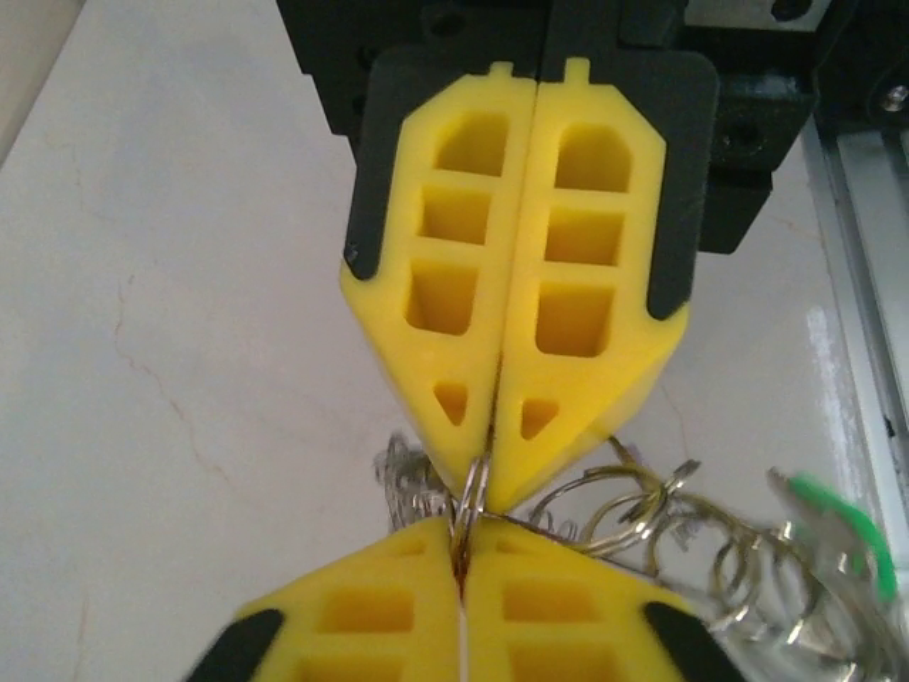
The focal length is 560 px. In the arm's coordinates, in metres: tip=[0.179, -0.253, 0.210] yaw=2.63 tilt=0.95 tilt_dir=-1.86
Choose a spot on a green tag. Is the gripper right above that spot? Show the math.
Green tag: pixel (861, 520)
Going straight down, the gripper lands at: (586, 593)
Error right in the image ~ 0.119 m
Error up in the image ~ 0.025 m
Image right, in the arm's axes = (cos(yaw), sin(yaw)) = (cos(2.63), sin(2.63)) = (-0.872, 0.490)
Image up, in the arm's axes = (-sin(yaw), cos(yaw)) = (-0.490, -0.872)
Move = error right * image right + error up * image up = 0.119 * (-0.872, 0.490) + 0.025 * (-0.490, -0.872) = (-0.116, 0.037) m
Target = tip + move = (0.179, -0.253) + (-0.116, 0.037) = (0.063, -0.216) m
Distance to move = sqrt((-0.116)**2 + 0.037**2) = 0.122 m
Lined up (within 0.02 m)? 0.122 >= 0.02, so no
